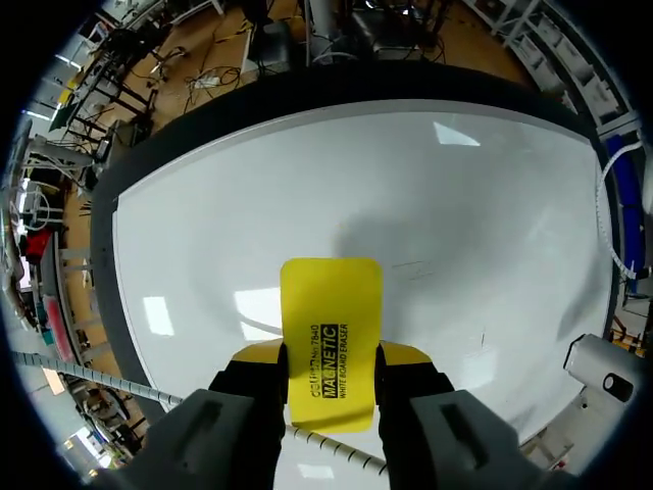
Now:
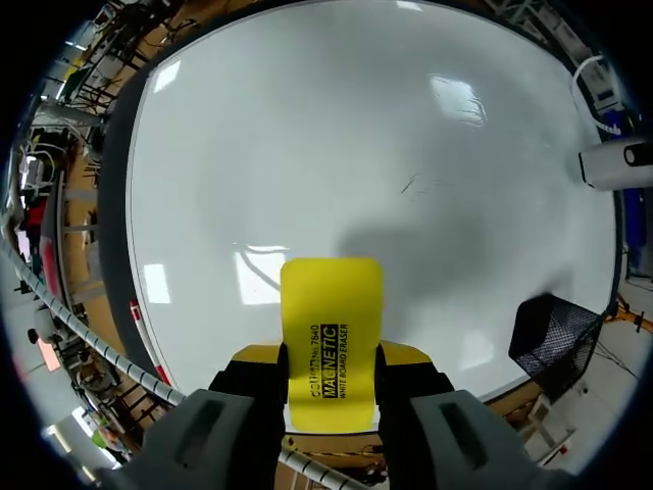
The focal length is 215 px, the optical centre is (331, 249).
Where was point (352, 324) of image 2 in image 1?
moved
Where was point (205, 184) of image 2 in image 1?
hidden
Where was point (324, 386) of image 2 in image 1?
moved
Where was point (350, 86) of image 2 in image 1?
hidden
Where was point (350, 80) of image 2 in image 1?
hidden
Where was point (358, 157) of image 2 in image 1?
hidden
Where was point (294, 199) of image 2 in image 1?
hidden
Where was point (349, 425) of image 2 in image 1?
moved
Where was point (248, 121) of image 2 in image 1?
hidden
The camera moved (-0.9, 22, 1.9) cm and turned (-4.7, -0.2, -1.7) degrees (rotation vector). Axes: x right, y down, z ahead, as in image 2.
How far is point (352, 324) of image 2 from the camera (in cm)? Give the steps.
In image 1: it moved, so can't triangulate
Estimated depth: about 9.3 cm
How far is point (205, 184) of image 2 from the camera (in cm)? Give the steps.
In image 1: hidden, so can't triangulate
Estimated depth: about 17.7 cm
